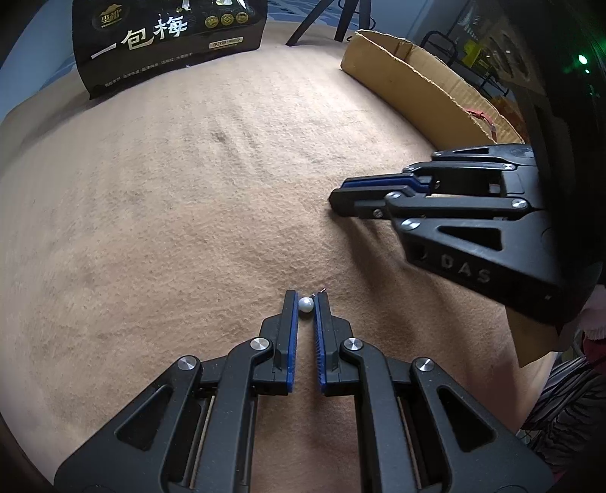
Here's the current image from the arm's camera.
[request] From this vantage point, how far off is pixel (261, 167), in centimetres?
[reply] 15 centimetres.
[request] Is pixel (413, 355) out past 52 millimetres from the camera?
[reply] Yes.
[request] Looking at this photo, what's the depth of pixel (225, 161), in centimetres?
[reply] 15 centimetres.
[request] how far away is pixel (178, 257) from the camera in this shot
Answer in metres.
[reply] 0.12 metres.
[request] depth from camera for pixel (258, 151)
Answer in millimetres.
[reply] 157 millimetres.
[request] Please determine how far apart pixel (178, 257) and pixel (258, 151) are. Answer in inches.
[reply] 4 inches.
